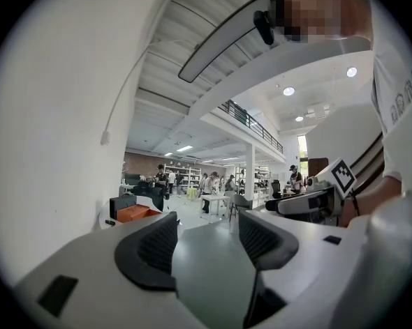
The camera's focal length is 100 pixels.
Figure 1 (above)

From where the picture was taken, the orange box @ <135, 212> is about 0.67 m away.
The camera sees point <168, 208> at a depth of 3.71 m.
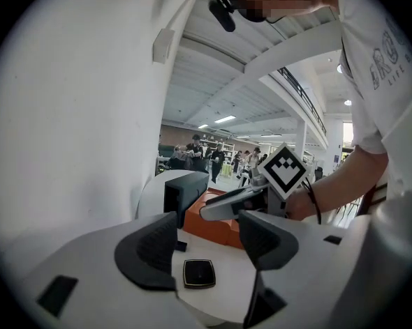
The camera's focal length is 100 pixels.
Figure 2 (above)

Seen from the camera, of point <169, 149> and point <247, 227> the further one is point <169, 149>.
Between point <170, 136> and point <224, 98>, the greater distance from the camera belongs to point <170, 136>.
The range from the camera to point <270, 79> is 1.45 m.
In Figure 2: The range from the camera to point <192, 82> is 2.09 m.
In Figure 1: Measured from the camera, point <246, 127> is 3.15 m away.
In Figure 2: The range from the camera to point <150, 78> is 0.30 m.
